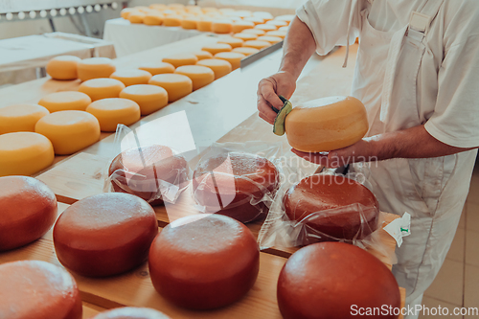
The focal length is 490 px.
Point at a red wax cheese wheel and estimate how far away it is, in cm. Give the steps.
Location: (334, 283)
Endpoints: (278, 284), (396, 282)
Size in the image = √((396 − 278)² + (284 − 282)²) = 118 px
Real size ≈ 22.0 cm
Distance = focal length × real size / size in the image = 490 × 22.0 / 118 = 91.4 cm
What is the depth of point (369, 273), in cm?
91.7
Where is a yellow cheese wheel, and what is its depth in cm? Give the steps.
Location: (326, 124)
Endpoints: (286, 132), (366, 116)
Size in the image = √((366 − 286)² + (132 − 116)²) = 82 px
Real size ≈ 20.5 cm
Distance = focal length × real size / size in the image = 490 × 20.5 / 82 = 122.5 cm
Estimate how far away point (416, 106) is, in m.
1.513
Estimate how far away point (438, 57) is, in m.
1.399
